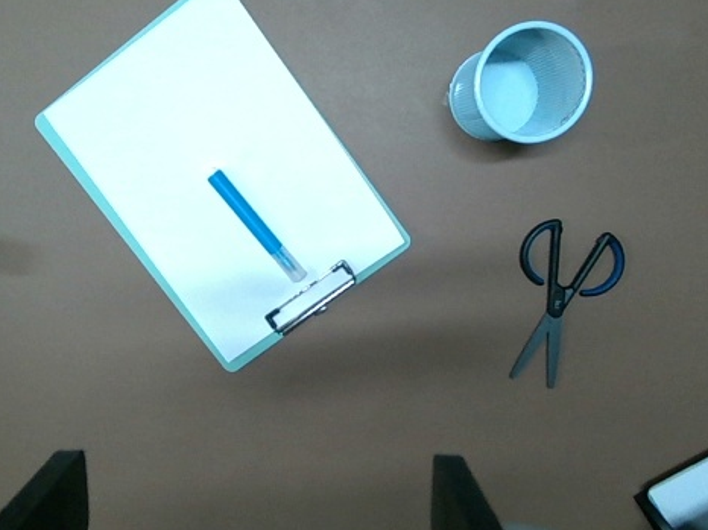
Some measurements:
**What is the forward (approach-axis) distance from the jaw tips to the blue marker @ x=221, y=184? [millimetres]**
394 millimetres

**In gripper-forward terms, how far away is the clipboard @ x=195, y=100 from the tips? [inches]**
15.9 inches

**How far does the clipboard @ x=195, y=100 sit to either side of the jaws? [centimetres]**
8.7 centimetres left

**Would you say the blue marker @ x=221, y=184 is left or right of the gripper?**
left

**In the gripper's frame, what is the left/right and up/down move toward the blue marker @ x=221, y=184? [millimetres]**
63 millimetres left, 81 millimetres up

